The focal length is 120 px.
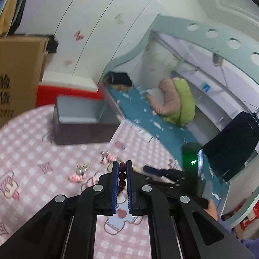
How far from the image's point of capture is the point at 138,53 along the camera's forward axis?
146.2cm

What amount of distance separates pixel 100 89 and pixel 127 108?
1.889 ft

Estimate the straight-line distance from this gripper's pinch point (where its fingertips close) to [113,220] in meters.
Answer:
0.13

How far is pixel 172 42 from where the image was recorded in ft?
4.83

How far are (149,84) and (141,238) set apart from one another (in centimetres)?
210.1

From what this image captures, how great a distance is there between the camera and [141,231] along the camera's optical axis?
177mm

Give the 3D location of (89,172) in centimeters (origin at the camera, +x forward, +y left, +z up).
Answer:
(22.7, 8.0, -8.6)

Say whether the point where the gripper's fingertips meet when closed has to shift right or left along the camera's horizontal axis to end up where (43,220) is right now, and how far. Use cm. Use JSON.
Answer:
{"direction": "left", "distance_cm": 3.8}

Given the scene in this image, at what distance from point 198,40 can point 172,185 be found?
47.88 inches

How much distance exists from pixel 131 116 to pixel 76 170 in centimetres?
94.7

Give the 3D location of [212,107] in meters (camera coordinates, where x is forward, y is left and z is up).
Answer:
(1.462, -1.194, 0.323)

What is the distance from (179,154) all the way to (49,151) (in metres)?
1.12

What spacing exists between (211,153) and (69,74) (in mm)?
2047

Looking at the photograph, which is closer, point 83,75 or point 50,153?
point 50,153

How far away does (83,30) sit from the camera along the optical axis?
0.97 m

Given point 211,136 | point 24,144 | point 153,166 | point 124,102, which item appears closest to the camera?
point 24,144

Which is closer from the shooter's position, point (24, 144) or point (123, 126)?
point (24, 144)

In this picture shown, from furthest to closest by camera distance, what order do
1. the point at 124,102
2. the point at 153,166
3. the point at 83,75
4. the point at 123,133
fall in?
the point at 83,75, the point at 124,102, the point at 123,133, the point at 153,166

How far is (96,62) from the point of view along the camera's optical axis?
4.444 feet

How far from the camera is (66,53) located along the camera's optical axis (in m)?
1.08

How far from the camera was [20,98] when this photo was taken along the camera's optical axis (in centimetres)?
56.4

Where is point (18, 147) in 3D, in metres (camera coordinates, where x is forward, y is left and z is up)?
(0.169, 0.221, -0.034)

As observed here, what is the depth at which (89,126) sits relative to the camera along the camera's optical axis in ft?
0.78

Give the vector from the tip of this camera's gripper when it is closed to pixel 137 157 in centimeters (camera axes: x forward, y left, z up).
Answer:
(20.5, -3.0, -3.9)

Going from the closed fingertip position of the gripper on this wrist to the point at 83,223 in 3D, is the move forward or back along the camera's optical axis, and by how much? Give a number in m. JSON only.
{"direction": "back", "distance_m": 0.087}

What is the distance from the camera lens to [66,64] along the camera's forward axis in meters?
1.18

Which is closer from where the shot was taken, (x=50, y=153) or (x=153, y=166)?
(x=50, y=153)
